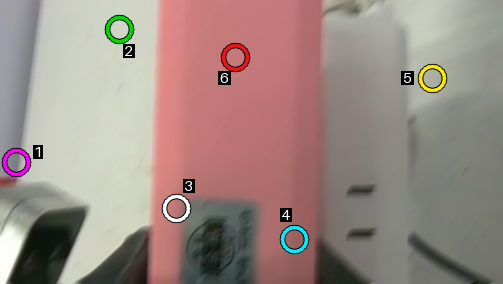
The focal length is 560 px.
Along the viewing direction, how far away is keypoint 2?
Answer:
About 0.586 m.
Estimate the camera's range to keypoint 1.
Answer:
About 0.778 m.
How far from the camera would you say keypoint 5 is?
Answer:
About 0.273 m.
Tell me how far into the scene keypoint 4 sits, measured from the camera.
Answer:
About 0.098 m.
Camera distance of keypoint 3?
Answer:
About 0.098 m.
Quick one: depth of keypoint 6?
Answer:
About 0.098 m.
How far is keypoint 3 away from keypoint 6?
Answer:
About 0.028 m.
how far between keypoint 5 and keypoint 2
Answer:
About 0.395 m.
